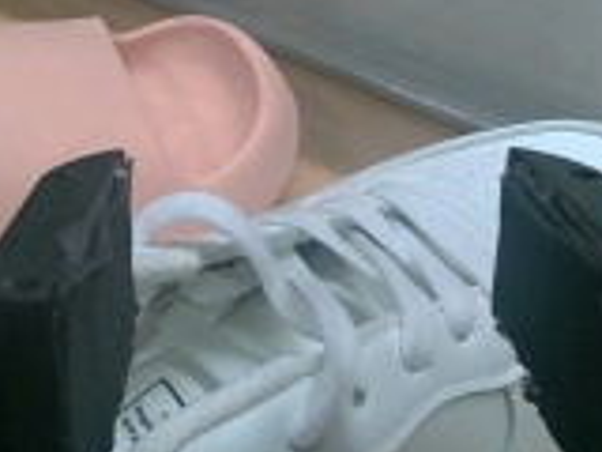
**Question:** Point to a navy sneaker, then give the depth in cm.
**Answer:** Not in view

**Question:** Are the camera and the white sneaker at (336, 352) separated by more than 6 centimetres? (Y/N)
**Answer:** Y

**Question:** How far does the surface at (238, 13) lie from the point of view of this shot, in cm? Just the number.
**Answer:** 36.3

